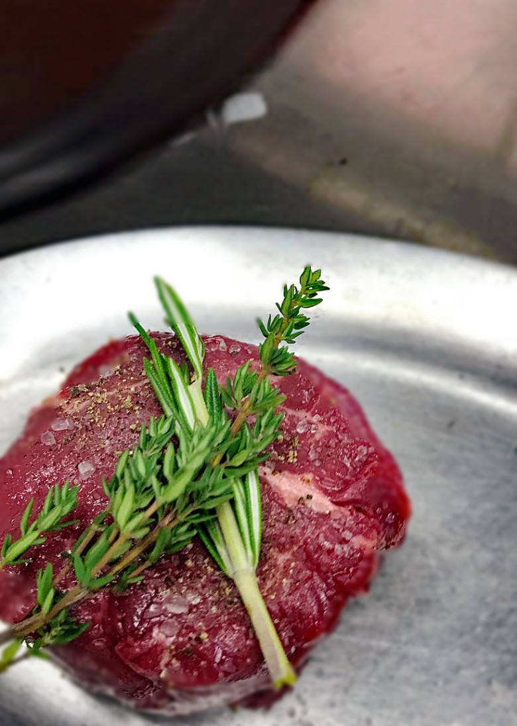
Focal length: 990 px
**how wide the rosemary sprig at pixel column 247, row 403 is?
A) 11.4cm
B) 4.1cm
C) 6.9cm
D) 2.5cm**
D

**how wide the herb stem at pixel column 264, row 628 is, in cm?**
0.5cm.

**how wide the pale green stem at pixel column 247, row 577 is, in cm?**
0.5cm.

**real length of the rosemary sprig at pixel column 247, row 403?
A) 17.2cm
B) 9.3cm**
B

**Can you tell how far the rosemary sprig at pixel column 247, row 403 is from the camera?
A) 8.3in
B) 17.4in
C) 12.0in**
A

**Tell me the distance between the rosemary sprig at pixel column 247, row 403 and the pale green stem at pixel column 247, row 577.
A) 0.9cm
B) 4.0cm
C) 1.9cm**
B

